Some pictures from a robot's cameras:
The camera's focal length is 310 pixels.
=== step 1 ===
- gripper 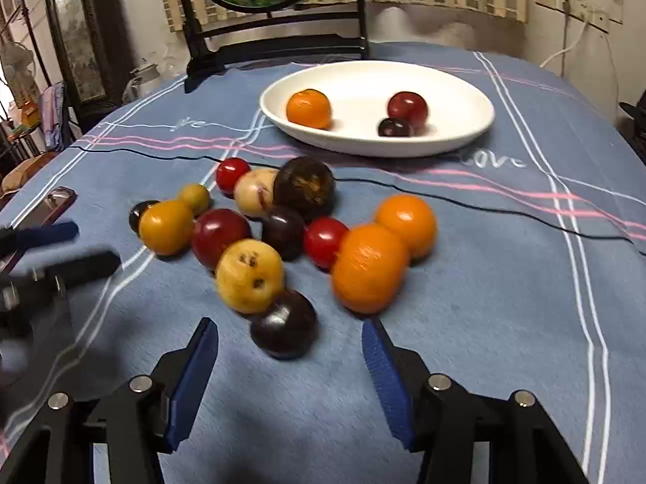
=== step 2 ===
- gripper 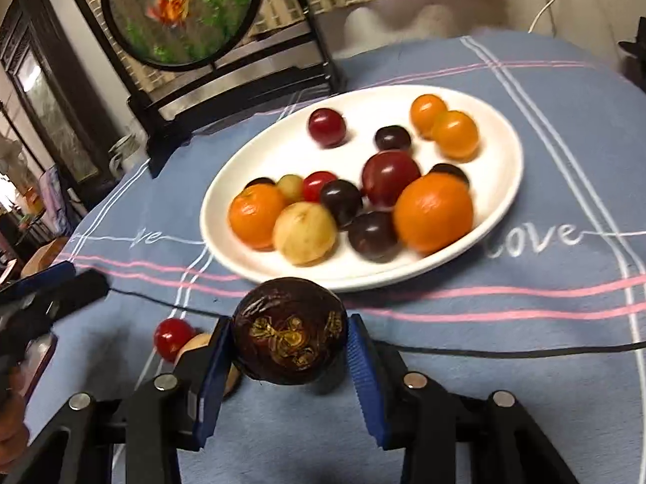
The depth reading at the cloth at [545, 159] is 165 millimeters.
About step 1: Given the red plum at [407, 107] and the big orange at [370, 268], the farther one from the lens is the red plum.
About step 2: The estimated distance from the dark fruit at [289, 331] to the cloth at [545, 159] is 221 millimeters.
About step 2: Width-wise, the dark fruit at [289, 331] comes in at 44 millimeters.
